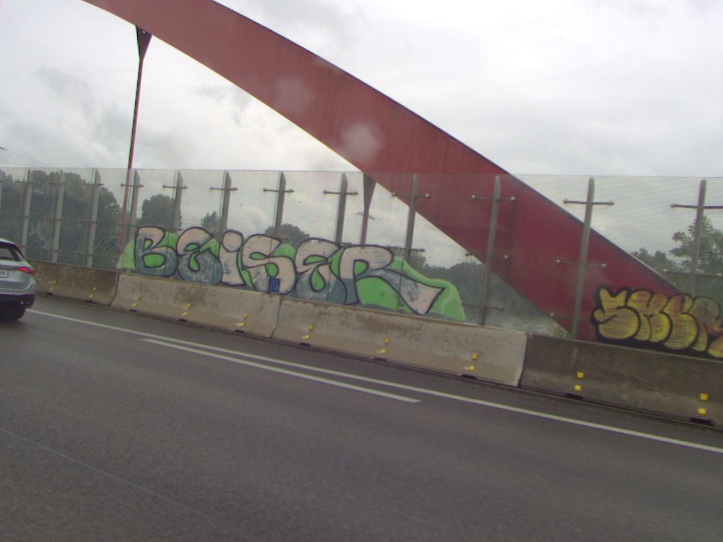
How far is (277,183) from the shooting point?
1663 cm

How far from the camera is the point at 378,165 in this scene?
1581 cm

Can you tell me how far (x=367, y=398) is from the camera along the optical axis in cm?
884

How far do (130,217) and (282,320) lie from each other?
25.3 ft

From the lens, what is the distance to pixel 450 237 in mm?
13900

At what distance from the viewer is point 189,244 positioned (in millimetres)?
18105

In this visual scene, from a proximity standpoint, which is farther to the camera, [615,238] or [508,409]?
[615,238]

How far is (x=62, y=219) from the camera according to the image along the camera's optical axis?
70.2 ft

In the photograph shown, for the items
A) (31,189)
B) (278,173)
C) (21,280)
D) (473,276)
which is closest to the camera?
(21,280)

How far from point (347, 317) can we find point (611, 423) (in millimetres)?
6233

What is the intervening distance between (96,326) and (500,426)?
9.39m

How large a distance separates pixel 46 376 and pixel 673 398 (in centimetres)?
957

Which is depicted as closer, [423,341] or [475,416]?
[475,416]

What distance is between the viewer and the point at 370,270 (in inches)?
585

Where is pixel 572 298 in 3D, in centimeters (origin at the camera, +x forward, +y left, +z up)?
(1305, -444, -57)

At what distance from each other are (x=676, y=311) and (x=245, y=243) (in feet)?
34.9

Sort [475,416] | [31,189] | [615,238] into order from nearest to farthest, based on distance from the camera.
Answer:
[475,416]
[615,238]
[31,189]

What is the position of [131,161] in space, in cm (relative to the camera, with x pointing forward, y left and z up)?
(2174, 805, 368)

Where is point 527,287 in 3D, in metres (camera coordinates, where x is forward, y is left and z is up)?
(13.56, -3.63, -0.34)

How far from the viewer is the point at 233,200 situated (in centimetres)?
1730

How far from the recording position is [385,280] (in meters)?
14.7

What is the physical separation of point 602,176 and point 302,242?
731cm

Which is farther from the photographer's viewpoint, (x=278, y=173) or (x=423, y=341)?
(x=278, y=173)
